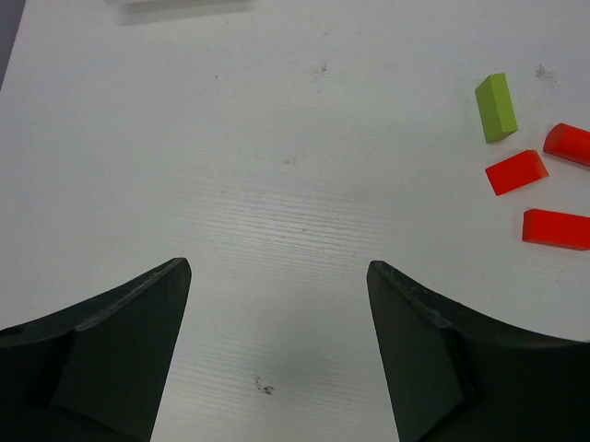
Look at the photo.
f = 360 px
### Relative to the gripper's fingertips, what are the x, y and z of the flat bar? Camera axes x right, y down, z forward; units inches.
[8.4, -0.6, 5.1]

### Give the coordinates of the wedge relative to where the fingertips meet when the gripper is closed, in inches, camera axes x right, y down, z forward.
[7.4, -2.4, 5.5]

